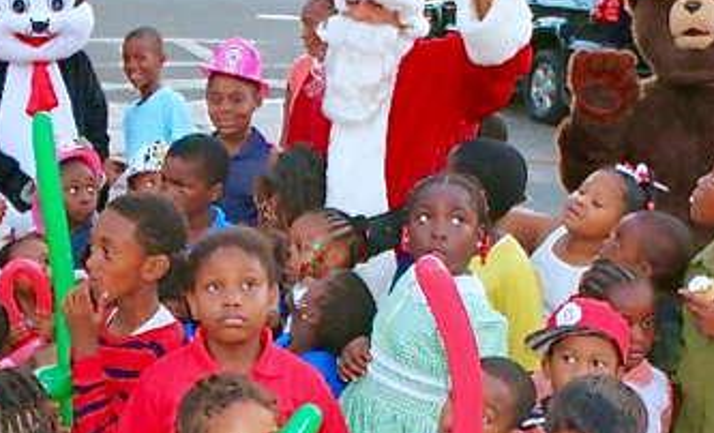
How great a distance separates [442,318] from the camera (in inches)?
84.5

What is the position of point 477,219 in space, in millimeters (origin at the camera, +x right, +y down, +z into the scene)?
(316, 8, 3678)

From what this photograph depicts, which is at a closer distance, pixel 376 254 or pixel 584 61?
pixel 376 254

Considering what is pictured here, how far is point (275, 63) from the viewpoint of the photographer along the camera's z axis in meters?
16.0

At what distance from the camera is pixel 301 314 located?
392 cm

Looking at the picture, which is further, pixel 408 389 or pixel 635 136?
pixel 635 136

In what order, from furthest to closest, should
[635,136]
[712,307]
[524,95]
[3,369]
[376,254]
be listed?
1. [524,95]
2. [635,136]
3. [376,254]
4. [712,307]
5. [3,369]

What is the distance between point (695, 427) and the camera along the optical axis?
3.82 m

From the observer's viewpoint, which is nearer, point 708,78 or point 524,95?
point 708,78

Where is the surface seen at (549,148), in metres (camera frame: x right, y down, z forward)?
(1.63, -0.57, 11.77)

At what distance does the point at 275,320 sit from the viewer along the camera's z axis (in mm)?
4001

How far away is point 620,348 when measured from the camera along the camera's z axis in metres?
3.32

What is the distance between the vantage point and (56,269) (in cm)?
328

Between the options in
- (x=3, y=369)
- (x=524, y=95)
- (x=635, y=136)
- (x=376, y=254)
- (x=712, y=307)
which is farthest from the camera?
(x=524, y=95)

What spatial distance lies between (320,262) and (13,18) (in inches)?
64.4

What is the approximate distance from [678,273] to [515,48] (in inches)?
32.9

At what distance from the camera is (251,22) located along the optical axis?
1968 cm

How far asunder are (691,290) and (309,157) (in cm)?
148

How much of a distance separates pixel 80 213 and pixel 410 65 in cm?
132

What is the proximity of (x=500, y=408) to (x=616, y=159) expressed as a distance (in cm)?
227

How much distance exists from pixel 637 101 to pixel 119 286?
2.47 m

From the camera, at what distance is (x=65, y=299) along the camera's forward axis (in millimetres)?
3275

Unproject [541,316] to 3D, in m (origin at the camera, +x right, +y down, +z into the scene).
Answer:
(0.53, 0.28, 3.99)
